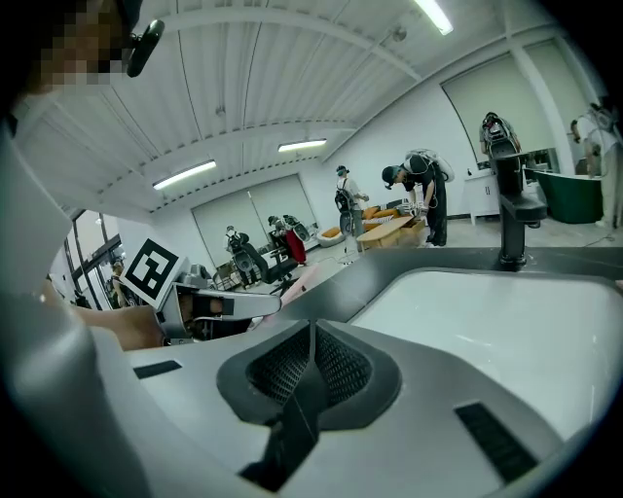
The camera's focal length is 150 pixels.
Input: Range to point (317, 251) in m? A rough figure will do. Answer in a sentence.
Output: The z-distance from the camera to point (317, 251) is 3.9 metres.
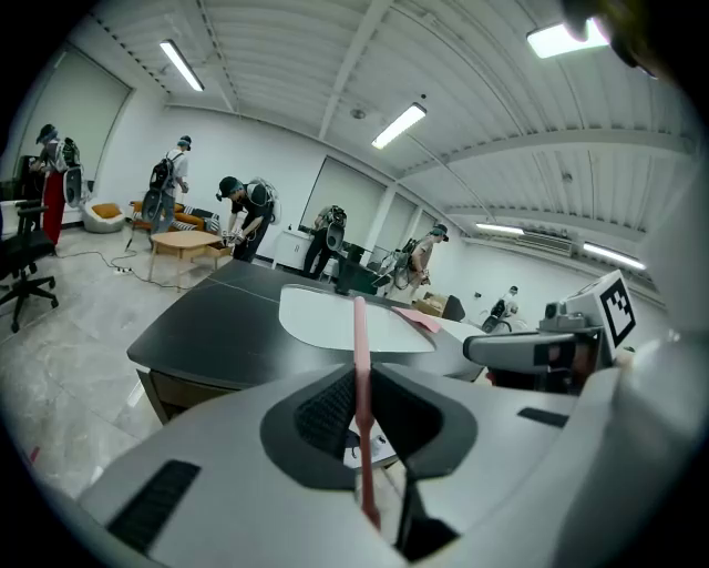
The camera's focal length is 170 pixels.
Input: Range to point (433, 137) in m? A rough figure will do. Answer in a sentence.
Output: The z-distance from the camera to point (433, 137) is 1.9 metres.
